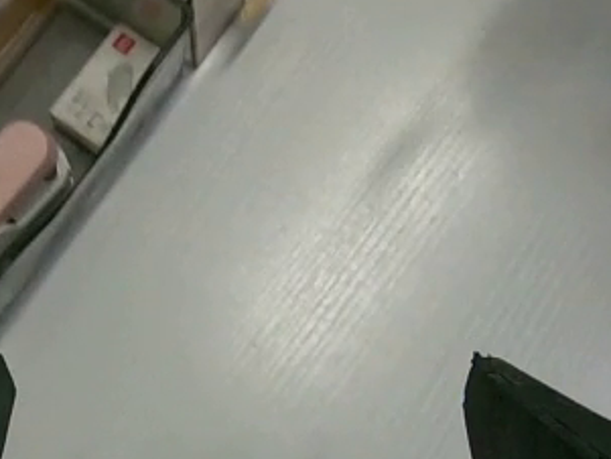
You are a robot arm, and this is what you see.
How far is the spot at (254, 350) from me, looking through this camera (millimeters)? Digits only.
356
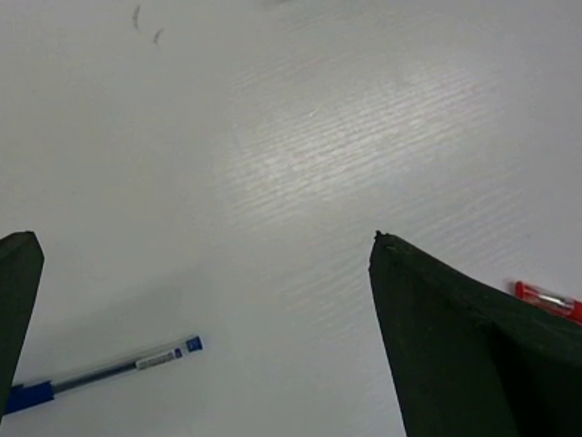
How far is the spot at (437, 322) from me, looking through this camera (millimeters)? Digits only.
107
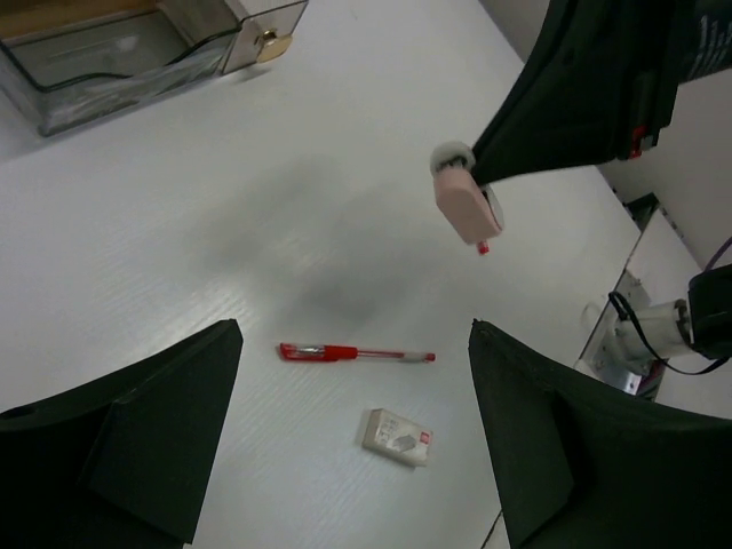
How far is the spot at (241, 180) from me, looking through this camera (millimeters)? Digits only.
376
